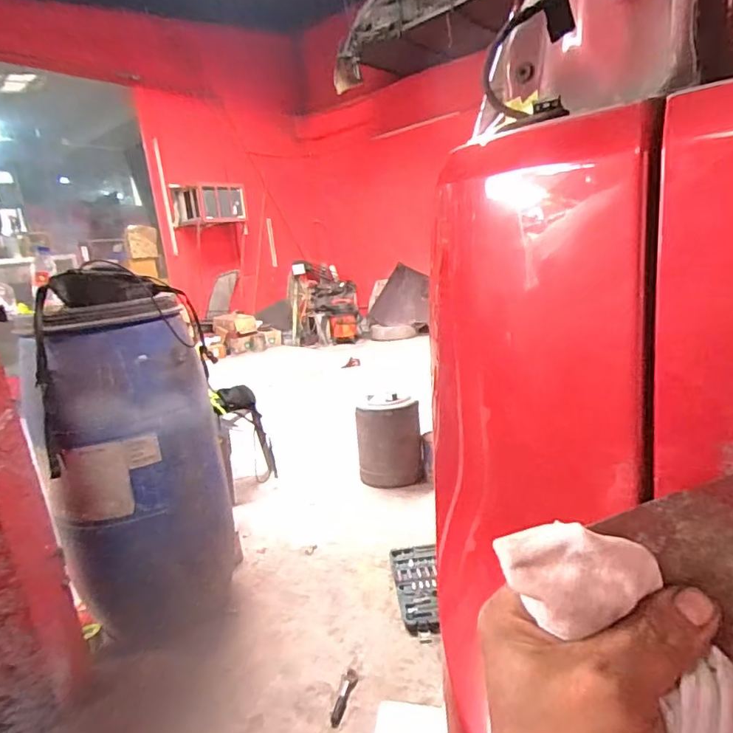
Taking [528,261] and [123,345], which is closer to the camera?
[528,261]

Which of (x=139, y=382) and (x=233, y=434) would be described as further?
(x=233, y=434)

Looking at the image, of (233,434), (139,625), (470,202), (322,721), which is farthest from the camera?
(233,434)

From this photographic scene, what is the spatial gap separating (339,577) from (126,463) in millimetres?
848

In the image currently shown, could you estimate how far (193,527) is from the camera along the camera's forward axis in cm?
150.1

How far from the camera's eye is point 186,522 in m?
1.47

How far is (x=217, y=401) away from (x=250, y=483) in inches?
17.77

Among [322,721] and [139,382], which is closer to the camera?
[322,721]

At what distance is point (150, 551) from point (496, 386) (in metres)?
1.32

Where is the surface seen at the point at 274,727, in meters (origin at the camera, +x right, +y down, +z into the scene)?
(-0.217, 0.848, 1.154)

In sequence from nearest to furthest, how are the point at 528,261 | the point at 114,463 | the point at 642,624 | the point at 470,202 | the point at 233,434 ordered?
the point at 642,624 < the point at 470,202 < the point at 528,261 < the point at 114,463 < the point at 233,434

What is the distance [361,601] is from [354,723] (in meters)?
0.51

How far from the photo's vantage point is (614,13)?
390 mm

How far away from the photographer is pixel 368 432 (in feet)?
7.90

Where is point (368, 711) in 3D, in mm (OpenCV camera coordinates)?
(3, 819, 1178)

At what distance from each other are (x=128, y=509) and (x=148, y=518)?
0.07 m

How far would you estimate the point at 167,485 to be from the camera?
1364 millimetres

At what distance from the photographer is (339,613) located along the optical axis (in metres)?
1.58

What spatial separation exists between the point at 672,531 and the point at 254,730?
127.5cm

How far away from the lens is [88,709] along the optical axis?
121.1 cm

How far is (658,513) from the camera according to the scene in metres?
0.22

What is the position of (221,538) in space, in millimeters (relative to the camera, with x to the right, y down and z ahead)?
(-478, 564, 1627)

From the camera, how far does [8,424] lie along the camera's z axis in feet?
3.64
